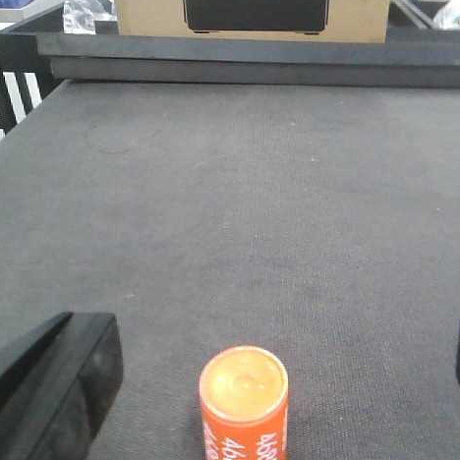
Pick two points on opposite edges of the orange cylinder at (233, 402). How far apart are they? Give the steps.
Actual span ≈ 4.2 cm
Edge pixels: (201, 402), (287, 402)
Span in pixels = 287 − 201 = 86 px
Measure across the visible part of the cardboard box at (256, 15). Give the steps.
Actual span ≈ 44.7 cm
Edge pixels: (118, 15), (387, 15)
Span in pixels = 387 − 118 = 269 px
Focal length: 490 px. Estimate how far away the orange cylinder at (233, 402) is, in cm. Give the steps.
Depth = focal length × actual span ÷ span in pixels = 490 × 4.2 ÷ 86 = 23.9 cm
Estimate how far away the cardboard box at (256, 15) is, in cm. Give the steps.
Depth = focal length × actual span ÷ span in pixels = 490 × 44.7 ÷ 269 = 81.4 cm
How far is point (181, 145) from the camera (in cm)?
64.2
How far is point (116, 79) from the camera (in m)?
0.826
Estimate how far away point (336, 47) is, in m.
0.820
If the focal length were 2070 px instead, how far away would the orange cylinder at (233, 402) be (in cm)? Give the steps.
Depth = focal length × actual span ÷ span in pixels = 2070 × 4.2 ÷ 86 = 101.1 cm
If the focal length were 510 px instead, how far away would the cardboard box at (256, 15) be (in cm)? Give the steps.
Depth = focal length × actual span ÷ span in pixels = 510 × 44.7 ÷ 269 = 84.7 cm
